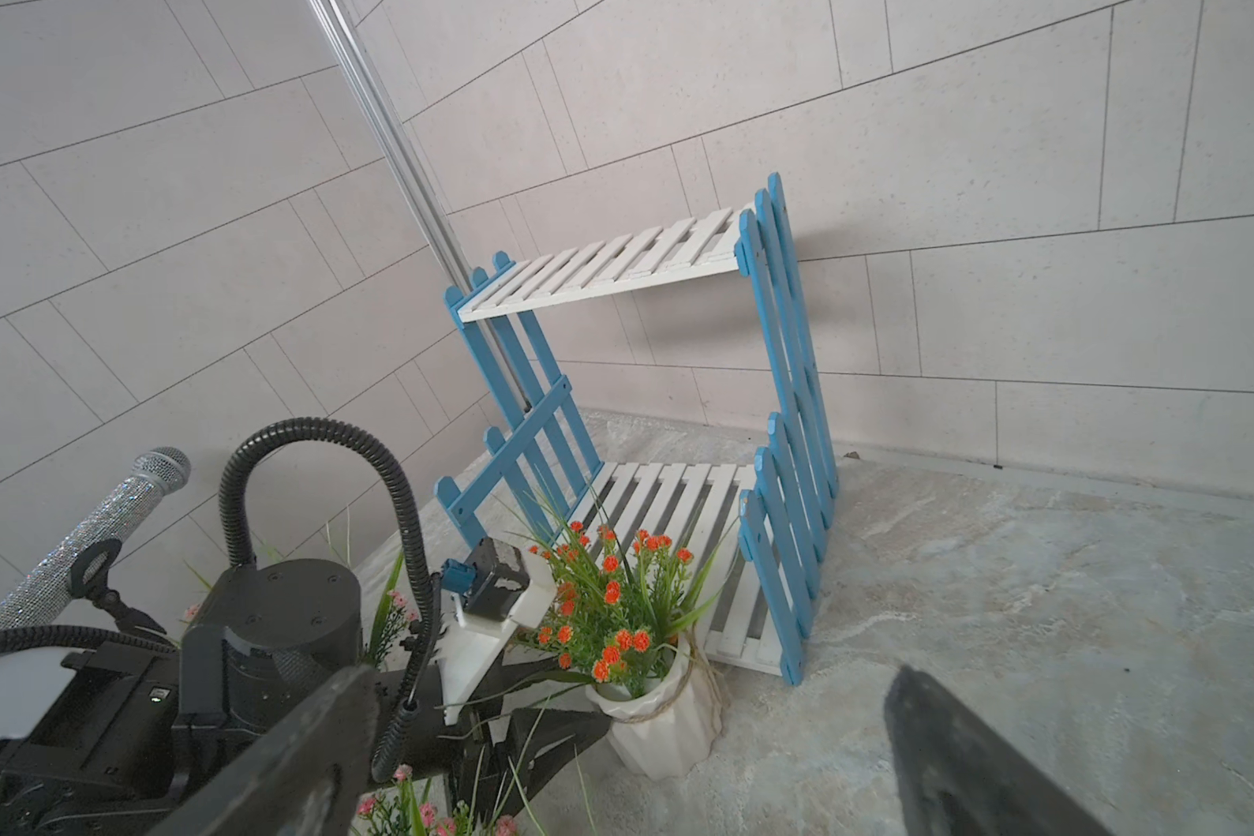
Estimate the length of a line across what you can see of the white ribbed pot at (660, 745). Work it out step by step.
Actual size ≈ 8.1 cm
Edge pixels: (610, 741), (718, 697)
Size in the image = √((718 − 610)² + (741 − 697)²) = 117 px
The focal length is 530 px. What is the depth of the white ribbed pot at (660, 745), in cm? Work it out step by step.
Distance = focal length × actual size ÷ size in the image = 530 × 8.1 ÷ 117 = 36.7 cm
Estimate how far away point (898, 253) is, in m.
0.468
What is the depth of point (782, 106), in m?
0.465
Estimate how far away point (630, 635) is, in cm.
34.0
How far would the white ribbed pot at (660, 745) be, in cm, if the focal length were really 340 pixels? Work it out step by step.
Distance = focal length × actual size ÷ size in the image = 340 × 8.1 ÷ 117 = 23.5 cm
